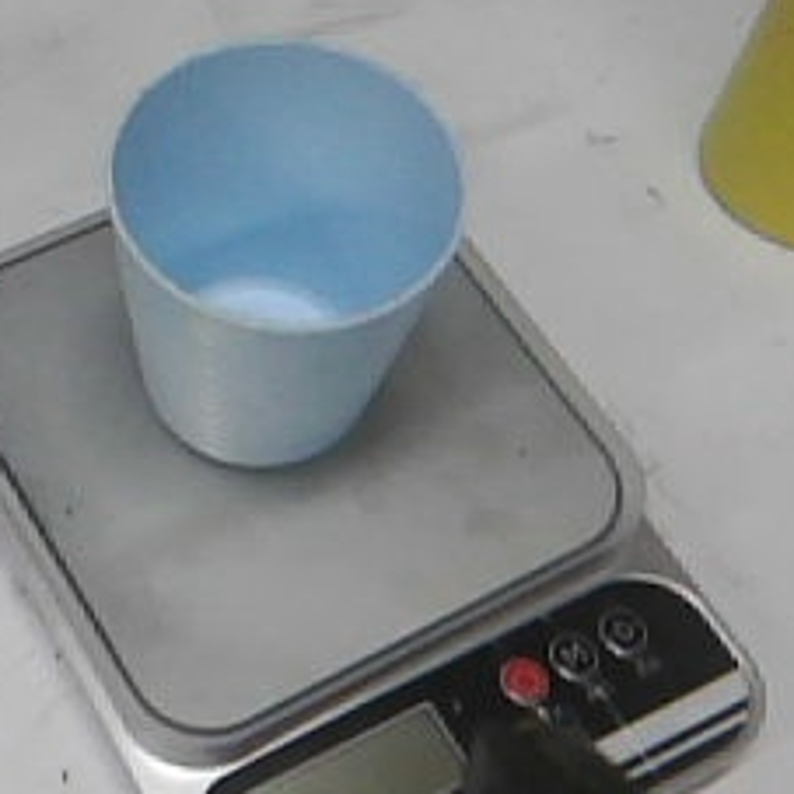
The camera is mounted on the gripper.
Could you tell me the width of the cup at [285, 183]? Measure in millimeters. Just about 69 mm.
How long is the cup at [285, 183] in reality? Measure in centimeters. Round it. Somewhere around 10 cm.
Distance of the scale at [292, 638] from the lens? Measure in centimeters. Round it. About 40 cm.
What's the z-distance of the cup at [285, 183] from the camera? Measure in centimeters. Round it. Depth: 40 cm.
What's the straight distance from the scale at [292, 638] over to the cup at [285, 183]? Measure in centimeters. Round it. The distance is about 11 cm.
